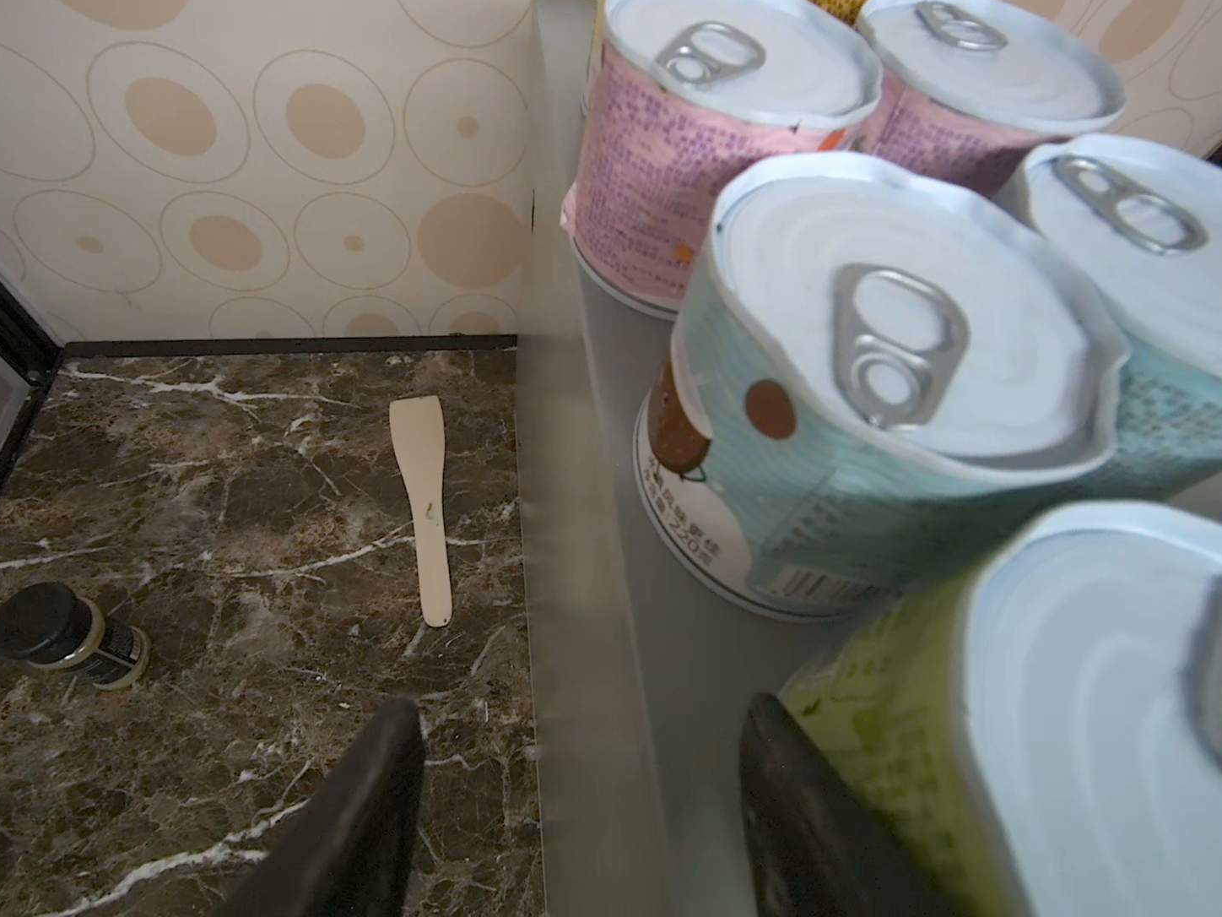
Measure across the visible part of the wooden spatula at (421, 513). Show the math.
True size ≈ 20.8 cm
Edge pixels: (415, 397), (428, 625)
Size in pixels = √((428 - 415)² + (625 - 397)²) = 228 px
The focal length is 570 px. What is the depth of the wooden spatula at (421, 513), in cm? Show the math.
Depth = focal length × true size / size in pixels = 570 × 20.8 / 228 = 52.0 cm
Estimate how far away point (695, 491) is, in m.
0.116
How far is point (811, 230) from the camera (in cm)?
10.7
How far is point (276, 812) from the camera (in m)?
0.378
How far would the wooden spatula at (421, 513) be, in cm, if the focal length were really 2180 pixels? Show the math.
Depth = focal length × true size / size in pixels = 2180 × 20.8 / 228 = 198.9 cm
